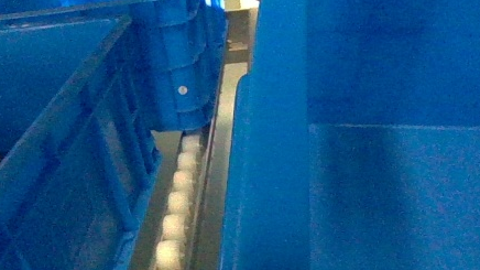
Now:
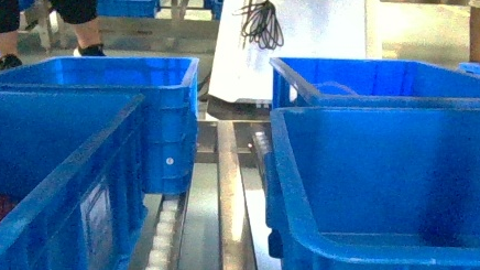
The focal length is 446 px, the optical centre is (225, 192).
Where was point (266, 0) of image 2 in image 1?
out of view
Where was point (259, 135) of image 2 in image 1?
hidden
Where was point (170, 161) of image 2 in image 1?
[183, 90]
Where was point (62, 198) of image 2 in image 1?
out of view
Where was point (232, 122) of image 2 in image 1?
hidden
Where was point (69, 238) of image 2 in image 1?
out of view
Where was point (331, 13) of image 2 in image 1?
out of view
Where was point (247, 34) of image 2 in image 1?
out of view
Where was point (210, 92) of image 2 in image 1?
out of view
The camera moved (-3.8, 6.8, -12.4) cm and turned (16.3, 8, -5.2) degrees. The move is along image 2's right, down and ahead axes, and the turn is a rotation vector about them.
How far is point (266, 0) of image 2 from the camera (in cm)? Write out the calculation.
In image 1: out of view, so can't triangulate
Depth ≈ 120.6 cm
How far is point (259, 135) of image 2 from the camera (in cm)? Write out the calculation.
In image 1: hidden, so can't triangulate
Depth ≈ 101.9 cm
